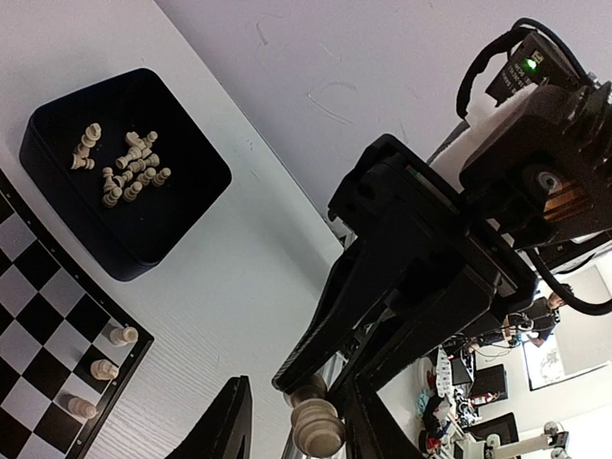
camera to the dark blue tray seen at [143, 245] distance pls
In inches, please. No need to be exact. 13in
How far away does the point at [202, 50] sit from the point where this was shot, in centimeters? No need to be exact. 54cm
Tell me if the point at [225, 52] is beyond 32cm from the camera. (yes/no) Yes
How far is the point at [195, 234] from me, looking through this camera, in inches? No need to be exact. 15in
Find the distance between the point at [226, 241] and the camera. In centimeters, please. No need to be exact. 43cm
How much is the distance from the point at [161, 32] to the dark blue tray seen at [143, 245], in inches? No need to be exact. 15in
